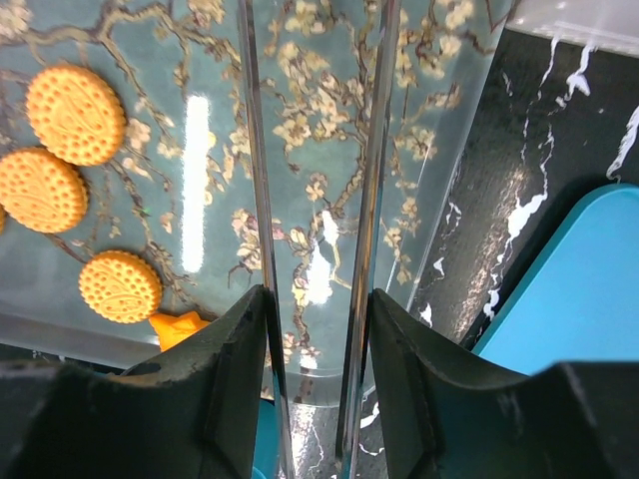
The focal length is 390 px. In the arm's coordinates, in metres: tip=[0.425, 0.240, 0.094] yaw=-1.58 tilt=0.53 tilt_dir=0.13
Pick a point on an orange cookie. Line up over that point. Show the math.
Orange cookie: at (74, 110)
Going straight down, the gripper lands at: (331, 232)
Gap right in the image ≈ -0.127 m
Gap up in the image ≈ 0.067 m
Image right, in the arm's axes = (cos(yaw), sin(yaw)) = (cos(-1.58), sin(-1.58)) = (-0.009, -1.000)
Image up, in the arm's axes = (-sin(yaw), cos(yaw)) = (1.000, -0.009)
Move = gap right × image right + gap up × image up = -0.127 × (-0.009, -1.000) + 0.067 × (1.000, -0.009) = (0.068, 0.126) m
New position = tip + move = (0.425, 0.240) + (0.068, 0.126) = (0.493, 0.366) m
Distance to move = √(0.068² + 0.126²) = 0.143 m
Lined up to begin with (within 0.02 m)? 0.143 ≥ 0.02, so no
